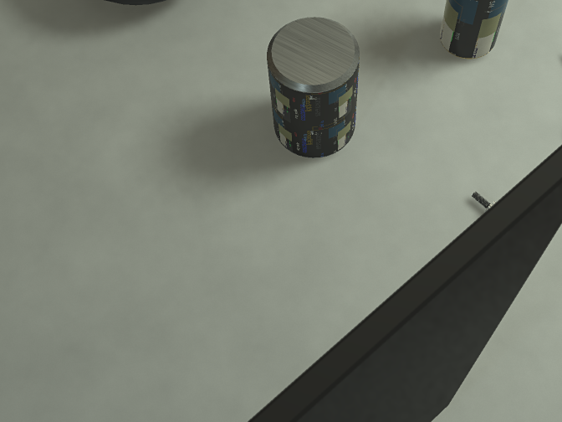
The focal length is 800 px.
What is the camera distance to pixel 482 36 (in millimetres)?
721

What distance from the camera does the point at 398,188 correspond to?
698 mm

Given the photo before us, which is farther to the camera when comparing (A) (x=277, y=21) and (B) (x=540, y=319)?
(A) (x=277, y=21)

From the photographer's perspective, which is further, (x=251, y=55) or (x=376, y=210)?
(x=251, y=55)

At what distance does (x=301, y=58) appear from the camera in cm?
63.0

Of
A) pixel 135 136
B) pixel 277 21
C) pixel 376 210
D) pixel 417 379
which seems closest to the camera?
pixel 417 379

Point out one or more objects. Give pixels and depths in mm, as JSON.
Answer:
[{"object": "can", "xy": [314, 85], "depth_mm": 618}]

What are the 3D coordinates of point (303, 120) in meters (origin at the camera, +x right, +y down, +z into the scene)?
(0.019, -0.074, 0.658)

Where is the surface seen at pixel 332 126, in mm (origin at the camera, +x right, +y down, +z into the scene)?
(43, -71, 670)

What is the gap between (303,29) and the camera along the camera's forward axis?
0.642 metres

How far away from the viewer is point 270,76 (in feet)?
2.104

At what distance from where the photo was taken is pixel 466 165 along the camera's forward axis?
0.705 meters

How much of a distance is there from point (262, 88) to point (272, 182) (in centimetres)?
10.1

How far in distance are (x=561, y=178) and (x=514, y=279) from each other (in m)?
0.088

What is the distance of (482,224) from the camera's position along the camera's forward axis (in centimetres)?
21.4

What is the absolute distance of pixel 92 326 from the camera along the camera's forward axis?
25.82 inches

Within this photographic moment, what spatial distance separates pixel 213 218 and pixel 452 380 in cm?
32.3

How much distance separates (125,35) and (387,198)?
0.309 m
